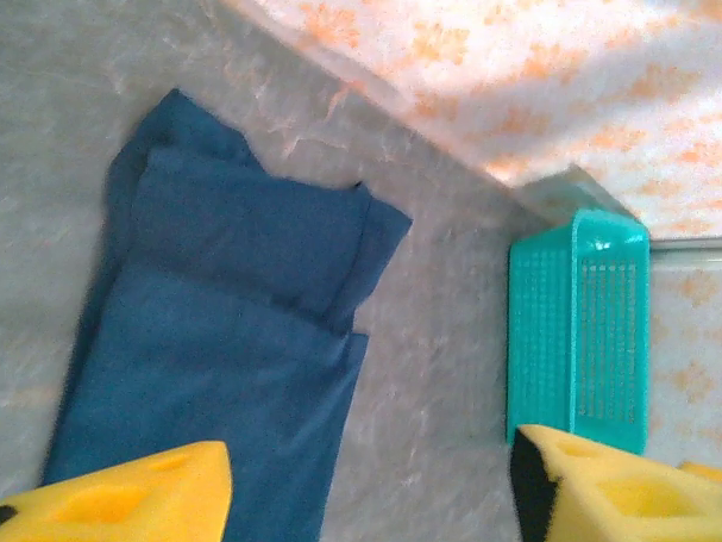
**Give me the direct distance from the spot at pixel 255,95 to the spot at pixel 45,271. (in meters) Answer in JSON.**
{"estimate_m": 0.203}

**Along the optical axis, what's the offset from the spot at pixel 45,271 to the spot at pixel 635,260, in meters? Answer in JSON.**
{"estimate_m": 0.409}

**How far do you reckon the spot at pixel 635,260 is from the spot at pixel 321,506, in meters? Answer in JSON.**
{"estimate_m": 0.576}

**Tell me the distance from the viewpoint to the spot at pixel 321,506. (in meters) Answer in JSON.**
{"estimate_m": 0.403}

